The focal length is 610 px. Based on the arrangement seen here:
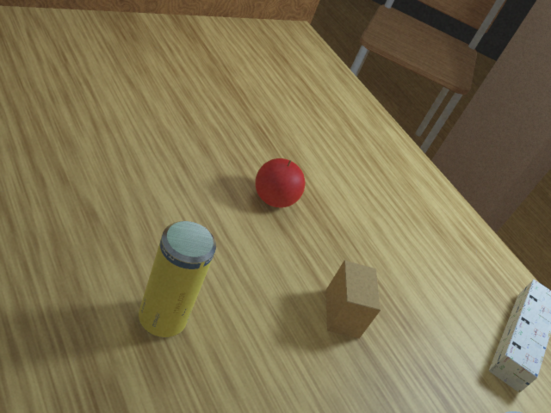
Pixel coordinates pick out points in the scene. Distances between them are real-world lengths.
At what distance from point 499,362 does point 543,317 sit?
0.115 meters

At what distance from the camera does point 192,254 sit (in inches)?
22.18

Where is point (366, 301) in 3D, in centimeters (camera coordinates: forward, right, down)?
(69.7, 10.5, 11.0)

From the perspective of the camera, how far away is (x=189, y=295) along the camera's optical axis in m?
0.601

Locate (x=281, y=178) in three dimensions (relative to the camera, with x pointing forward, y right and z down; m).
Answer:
(0.811, 0.009, -0.037)

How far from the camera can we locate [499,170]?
1895mm

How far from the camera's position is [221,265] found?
2.447 feet

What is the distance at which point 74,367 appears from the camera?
591mm

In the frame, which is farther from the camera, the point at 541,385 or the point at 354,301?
the point at 541,385

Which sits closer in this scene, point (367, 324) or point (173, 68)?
point (367, 324)

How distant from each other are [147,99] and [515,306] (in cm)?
62.5

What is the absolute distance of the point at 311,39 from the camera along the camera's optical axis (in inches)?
49.93

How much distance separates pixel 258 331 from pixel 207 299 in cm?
6.9

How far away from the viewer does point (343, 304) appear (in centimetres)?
69.7

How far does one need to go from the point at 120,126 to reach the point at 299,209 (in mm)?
283

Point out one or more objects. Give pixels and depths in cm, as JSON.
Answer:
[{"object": "can", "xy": [176, 278], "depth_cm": 57.6}, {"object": "box", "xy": [352, 299], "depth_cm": 69.2}]

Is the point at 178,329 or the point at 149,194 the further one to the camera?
the point at 149,194

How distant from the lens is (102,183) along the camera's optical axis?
777 millimetres
